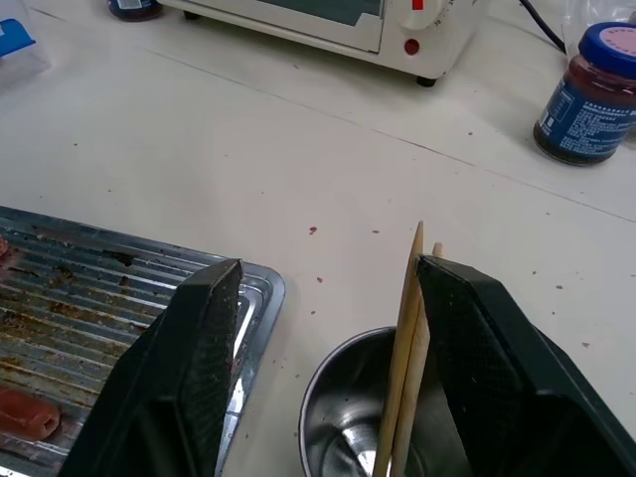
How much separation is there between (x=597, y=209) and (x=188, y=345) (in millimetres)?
311

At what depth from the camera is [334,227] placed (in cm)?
26.4

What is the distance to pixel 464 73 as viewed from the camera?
0.386 m

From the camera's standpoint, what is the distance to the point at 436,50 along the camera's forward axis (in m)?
0.318

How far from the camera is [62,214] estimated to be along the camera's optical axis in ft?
0.877

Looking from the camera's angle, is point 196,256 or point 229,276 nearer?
point 229,276

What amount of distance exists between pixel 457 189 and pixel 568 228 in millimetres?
77

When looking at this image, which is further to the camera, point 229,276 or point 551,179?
point 551,179

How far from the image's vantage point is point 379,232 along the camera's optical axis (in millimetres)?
263

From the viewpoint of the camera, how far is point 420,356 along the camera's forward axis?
12.9cm

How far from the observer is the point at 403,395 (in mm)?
131

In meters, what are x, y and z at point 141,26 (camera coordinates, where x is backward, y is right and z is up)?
(-0.447, -0.193, 0.239)

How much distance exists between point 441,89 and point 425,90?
0.015 meters

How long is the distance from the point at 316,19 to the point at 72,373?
1.058 feet

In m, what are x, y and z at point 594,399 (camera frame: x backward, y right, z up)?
(-0.060, 0.043, -0.025)

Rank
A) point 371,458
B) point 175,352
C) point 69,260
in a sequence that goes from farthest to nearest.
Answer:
point 69,260 → point 371,458 → point 175,352

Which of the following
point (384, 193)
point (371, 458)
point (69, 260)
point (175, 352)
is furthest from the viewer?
point (384, 193)

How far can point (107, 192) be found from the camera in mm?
281

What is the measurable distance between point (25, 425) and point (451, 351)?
179 millimetres

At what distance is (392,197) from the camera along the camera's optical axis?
0.284m

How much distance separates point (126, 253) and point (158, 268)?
0.076 feet

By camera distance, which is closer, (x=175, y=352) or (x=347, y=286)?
(x=175, y=352)

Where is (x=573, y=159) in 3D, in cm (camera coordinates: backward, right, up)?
(-30.7, 20.4, 6.1)
